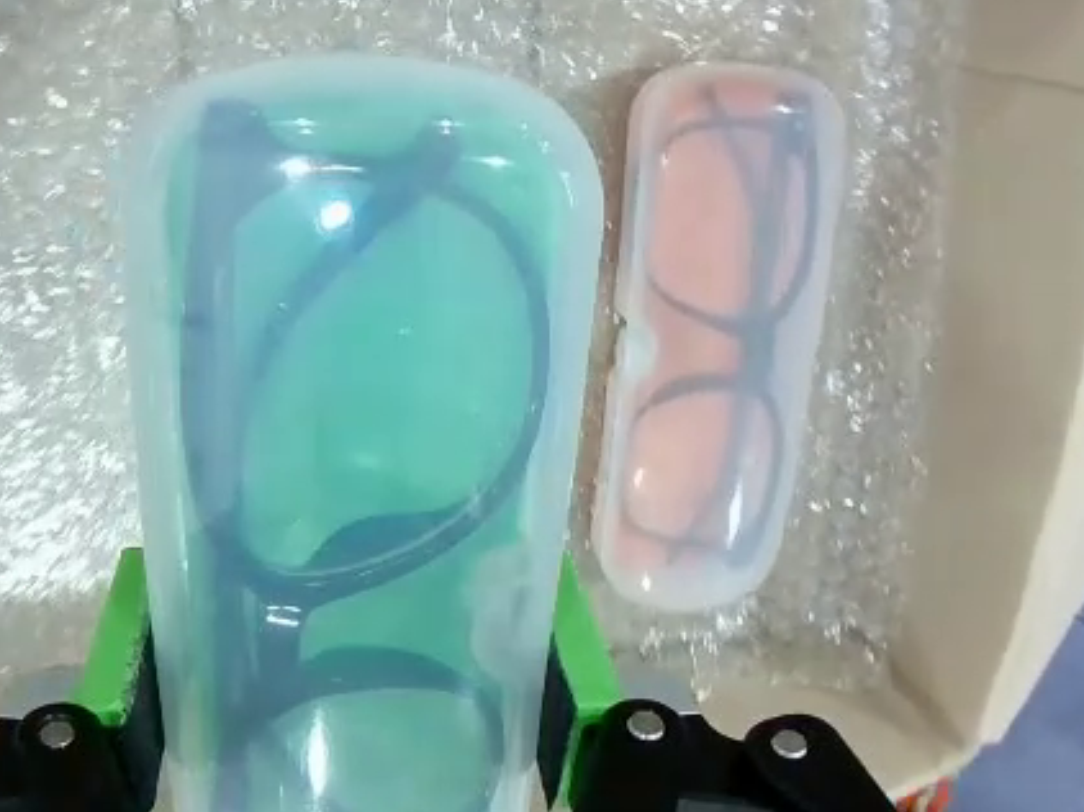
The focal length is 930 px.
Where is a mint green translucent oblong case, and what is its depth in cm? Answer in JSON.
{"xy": [366, 235], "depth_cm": 10.4}
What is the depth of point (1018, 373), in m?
0.230
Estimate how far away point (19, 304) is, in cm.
24.0
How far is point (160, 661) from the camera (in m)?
0.117
